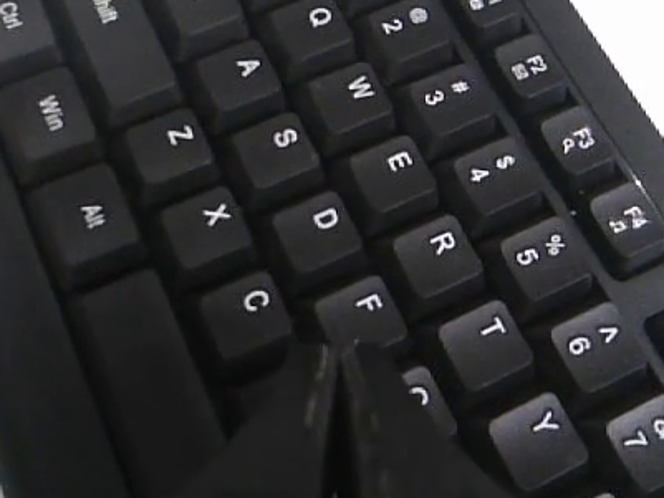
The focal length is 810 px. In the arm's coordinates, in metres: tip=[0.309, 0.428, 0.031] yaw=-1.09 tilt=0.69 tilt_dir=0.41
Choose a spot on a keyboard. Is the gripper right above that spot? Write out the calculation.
Keyboard: at (154, 10)
Going straight down, the gripper lands at: (323, 455)
Error right in the picture ≈ -0.038 m
Error up in the picture ≈ 0.092 m
Picture right, in the arm's axes = (cos(yaw), sin(yaw)) = (cos(-1.09), sin(-1.09)) = (0.462, -0.887)
Picture up, in the arm's axes = (-sin(yaw), cos(yaw)) = (0.887, 0.462)
Move = error right · picture right + error up · picture up = -0.038 · (0.462, -0.887) + 0.092 · (0.887, 0.462) = (0.064, 0.076) m
Target = tip + move = (0.309, 0.428) + (0.064, 0.076) = (0.373, 0.504) m
Length of the move = √(0.064² + 0.076²) = 0.099 m
Lined up (within 0.02 m)? 0.099 ≥ 0.02, so no
